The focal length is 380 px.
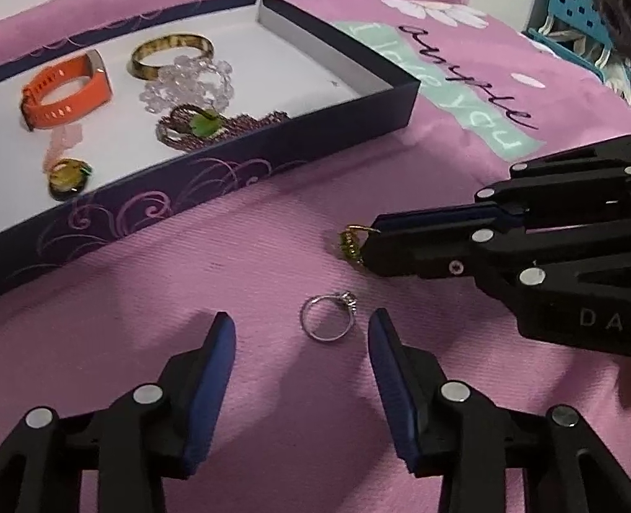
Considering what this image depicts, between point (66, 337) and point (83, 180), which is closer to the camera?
point (66, 337)

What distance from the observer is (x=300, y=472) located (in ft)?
0.346

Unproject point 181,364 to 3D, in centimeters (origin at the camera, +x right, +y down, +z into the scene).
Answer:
(-3.5, 2.9, 9.4)

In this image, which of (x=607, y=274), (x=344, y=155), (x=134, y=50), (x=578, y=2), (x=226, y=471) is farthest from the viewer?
(x=578, y=2)

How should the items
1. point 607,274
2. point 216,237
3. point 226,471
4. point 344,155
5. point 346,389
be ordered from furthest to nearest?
point 344,155 > point 216,237 > point 346,389 > point 226,471 > point 607,274

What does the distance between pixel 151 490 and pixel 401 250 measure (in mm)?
110

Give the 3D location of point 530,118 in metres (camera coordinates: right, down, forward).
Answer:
(0.167, -0.102, 0.245)

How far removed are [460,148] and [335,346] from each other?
0.475 feet

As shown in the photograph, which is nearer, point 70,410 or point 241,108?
point 70,410

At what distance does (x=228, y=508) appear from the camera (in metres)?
0.096

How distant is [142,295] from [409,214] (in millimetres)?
106

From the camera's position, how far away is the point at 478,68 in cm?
28.4

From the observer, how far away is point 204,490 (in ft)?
0.321

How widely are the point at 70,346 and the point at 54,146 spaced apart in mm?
122

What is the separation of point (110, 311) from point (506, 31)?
1.629ft

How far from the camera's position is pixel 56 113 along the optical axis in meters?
0.174

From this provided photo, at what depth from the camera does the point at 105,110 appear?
194mm

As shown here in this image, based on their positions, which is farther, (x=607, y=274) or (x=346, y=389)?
(x=346, y=389)

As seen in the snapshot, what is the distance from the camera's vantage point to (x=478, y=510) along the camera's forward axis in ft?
0.150

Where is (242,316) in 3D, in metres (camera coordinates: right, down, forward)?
(-0.026, 0.022, 0.135)

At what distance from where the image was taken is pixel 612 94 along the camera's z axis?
1.023 ft

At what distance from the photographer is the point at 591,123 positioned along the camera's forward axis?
25.5 centimetres

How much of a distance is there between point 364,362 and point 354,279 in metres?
0.034
